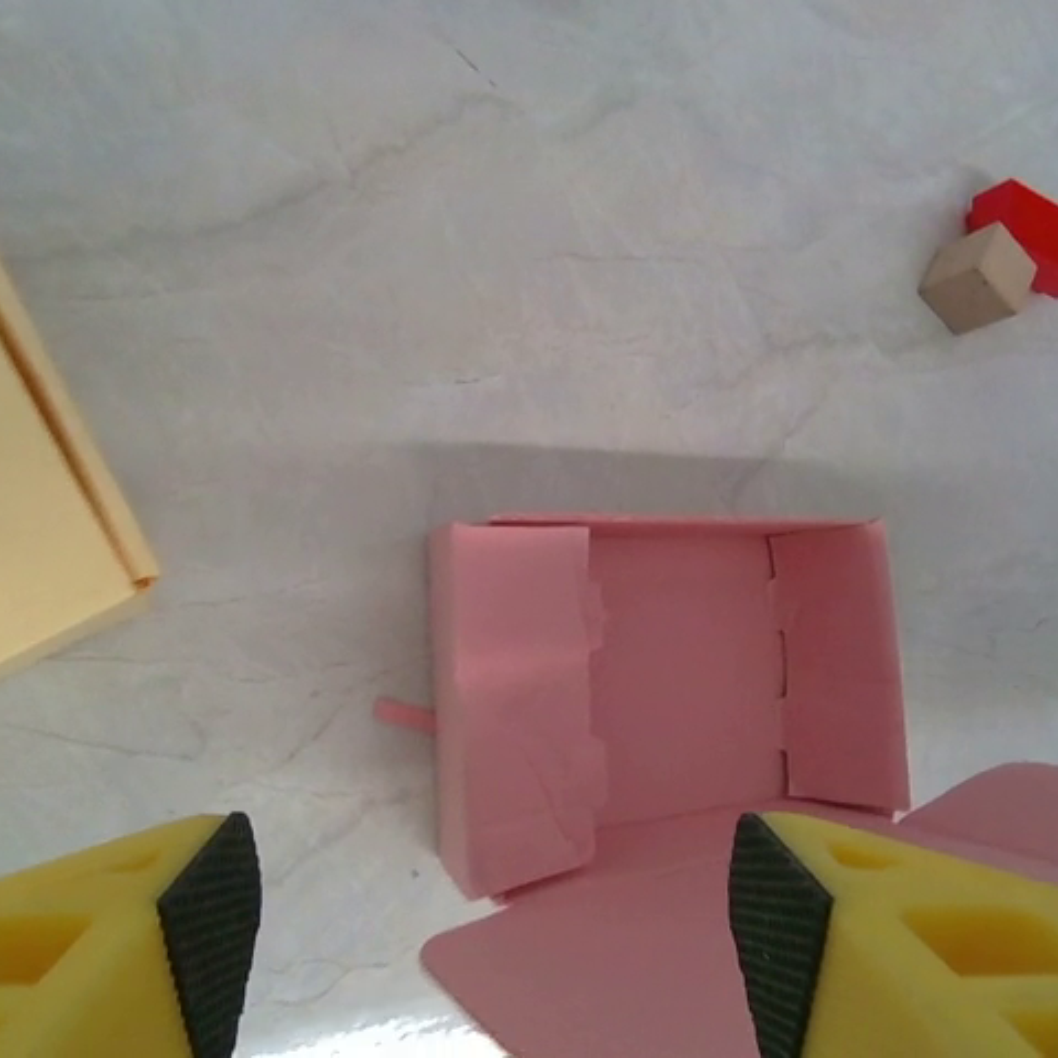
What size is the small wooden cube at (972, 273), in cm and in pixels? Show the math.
Real span: about 4.1 cm
Edges: (949, 246), (1009, 316)
Apparent span = sqrt((1009 - 949)^2 + (316 - 246)^2) = 92 px
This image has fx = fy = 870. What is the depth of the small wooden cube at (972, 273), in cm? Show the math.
Depth = focal length * real span / apparent span = 870 * 4.1 / 92 = 38.8 cm
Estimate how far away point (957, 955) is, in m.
0.070
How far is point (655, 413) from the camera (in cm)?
31.6
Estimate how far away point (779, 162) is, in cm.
35.8
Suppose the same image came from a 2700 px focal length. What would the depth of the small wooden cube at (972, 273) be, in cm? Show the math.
Depth = focal length * real span / apparent span = 2700 * 4.1 / 92 = 120.3 cm
